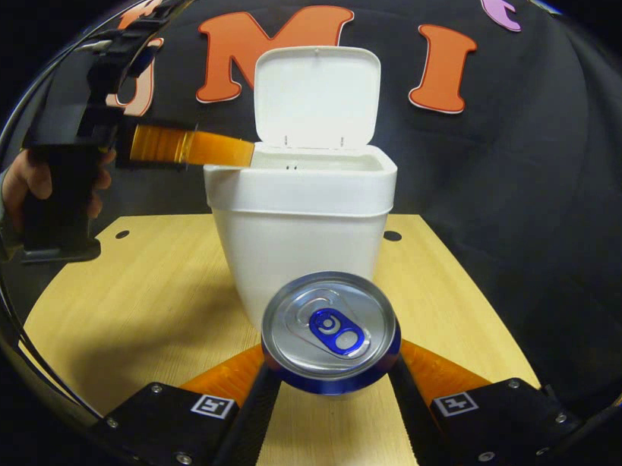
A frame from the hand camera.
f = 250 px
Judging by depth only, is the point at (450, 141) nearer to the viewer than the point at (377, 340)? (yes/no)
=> no
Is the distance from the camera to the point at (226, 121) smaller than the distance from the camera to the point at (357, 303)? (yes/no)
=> no
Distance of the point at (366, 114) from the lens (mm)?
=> 314 millimeters
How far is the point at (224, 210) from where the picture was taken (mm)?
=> 226 millimeters
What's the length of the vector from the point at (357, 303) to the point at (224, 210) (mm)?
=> 170 millimeters
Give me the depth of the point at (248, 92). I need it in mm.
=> 453 millimeters
